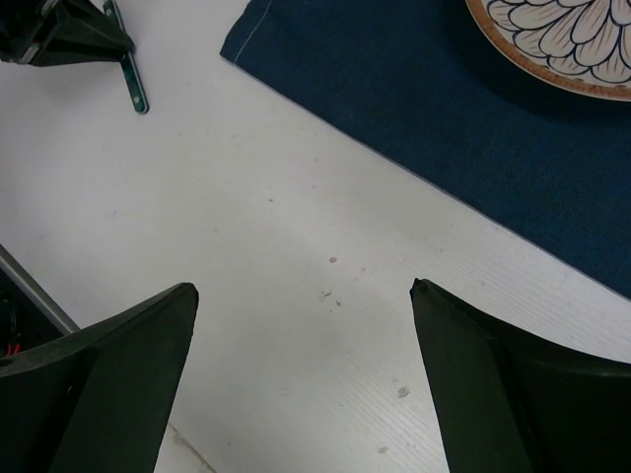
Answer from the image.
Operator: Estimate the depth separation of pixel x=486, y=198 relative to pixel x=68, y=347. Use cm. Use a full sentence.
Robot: Along the optical axis, pixel x=486, y=198 lies beyond pixel x=68, y=347 by 17.5 centimetres.
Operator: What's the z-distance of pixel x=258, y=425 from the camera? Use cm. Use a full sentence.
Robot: Pixel x=258, y=425 has a depth from the camera of 31.5 centimetres.
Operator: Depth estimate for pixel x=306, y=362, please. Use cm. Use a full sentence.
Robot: By my estimate, pixel x=306, y=362 is 30.3 centimetres from the camera.
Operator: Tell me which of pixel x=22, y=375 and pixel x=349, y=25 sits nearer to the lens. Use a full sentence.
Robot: Measured from the camera, the closer of pixel x=22, y=375 and pixel x=349, y=25 is pixel x=22, y=375.
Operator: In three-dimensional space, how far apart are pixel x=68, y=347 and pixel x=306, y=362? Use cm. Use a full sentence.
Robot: Going straight from pixel x=68, y=347 to pixel x=306, y=362 covers 23.3 centimetres.
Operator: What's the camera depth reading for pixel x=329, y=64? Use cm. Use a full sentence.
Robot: The range from the camera to pixel x=329, y=64 is 30.0 centimetres.
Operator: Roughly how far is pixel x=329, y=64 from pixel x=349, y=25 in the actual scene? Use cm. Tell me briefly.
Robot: Straight-line distance, pixel x=329, y=64 to pixel x=349, y=25: 3.2 centimetres.
